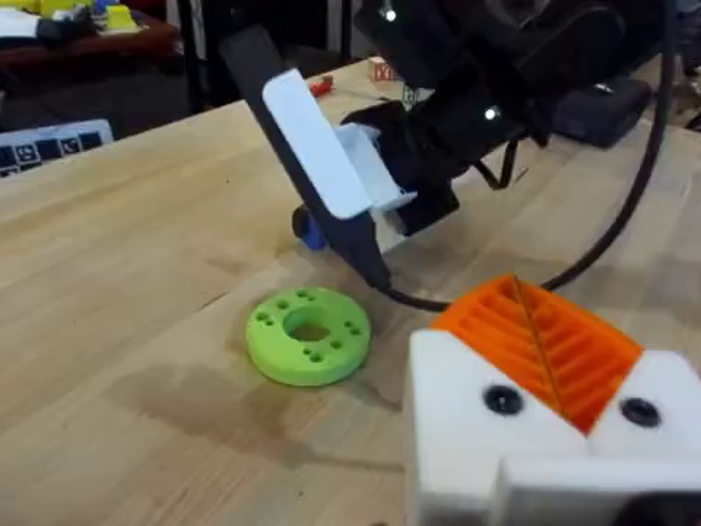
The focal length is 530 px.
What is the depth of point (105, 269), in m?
0.450
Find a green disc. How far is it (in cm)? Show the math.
Pixel: (308, 330)
Endpoints: (247, 336), (370, 336)
Span in the image = 370 − 247 = 123 px
Actual span ≈ 8.6 cm
Depth = focal length × actual span / span in the image = 530 × 8.6 / 123 = 37.1 cm
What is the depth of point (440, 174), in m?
0.387
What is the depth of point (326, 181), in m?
0.269
